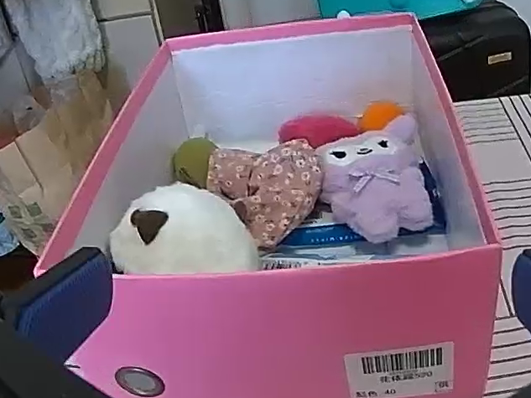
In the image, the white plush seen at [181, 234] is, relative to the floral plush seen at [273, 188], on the left.
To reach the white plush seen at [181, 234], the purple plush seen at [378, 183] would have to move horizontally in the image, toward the left.
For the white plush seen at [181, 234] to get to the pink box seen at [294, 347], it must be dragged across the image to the right.
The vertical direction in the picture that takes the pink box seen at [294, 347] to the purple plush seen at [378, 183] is up.
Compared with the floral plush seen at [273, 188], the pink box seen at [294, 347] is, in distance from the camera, closer.
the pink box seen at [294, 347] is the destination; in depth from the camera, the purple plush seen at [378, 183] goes closer
